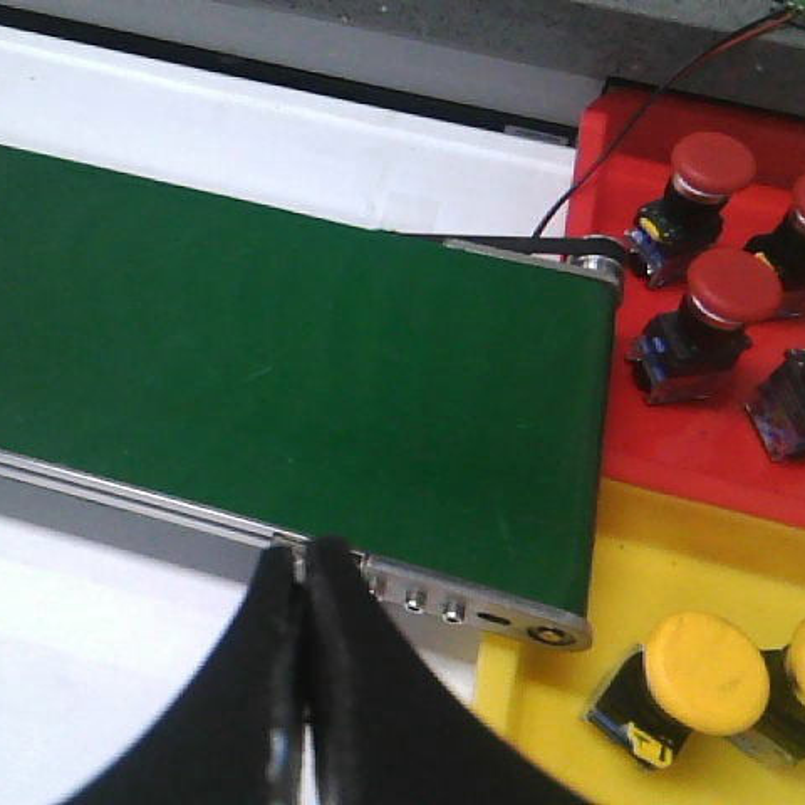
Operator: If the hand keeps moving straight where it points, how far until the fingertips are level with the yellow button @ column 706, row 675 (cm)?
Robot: Roughly 11.5 cm.
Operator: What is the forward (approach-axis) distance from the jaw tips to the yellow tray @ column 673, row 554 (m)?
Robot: Roughly 0.217 m ahead of the tips.
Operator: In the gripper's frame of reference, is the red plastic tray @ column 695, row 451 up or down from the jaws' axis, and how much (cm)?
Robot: For the arm to point straight at the red plastic tray @ column 695, row 451, its up/down shift in the end effector's frame is 9.6 cm down.
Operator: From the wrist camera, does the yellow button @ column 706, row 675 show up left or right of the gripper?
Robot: The answer is right.
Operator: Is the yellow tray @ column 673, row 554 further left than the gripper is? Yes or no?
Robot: No
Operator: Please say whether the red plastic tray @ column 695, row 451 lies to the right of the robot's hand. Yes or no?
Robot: Yes
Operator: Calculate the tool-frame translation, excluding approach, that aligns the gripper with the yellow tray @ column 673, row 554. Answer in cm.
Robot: To line the gripper up with the yellow tray @ column 673, row 554 in its own frame, it should move 16.0 cm to the right and 12.6 cm down.
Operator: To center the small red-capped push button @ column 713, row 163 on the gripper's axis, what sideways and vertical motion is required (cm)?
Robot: It's 18.9 cm to the right and 3.1 cm up.
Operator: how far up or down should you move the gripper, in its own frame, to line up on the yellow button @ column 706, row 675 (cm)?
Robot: The up/down offset of the yellow button @ column 706, row 675 from the tool axis, in the gripper's own frame, is 10.6 cm down.
